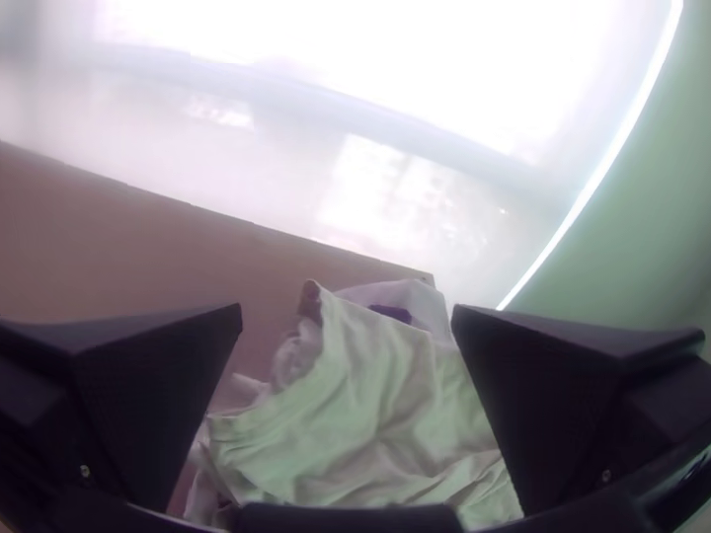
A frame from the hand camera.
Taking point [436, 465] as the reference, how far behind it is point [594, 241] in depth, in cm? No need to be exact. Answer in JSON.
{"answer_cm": 47}

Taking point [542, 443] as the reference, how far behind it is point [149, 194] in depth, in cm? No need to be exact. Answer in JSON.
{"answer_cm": 44}

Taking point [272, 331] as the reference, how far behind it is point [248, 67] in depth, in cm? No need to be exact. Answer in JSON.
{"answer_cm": 7}

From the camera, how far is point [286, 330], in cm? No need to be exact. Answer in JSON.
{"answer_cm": 43}

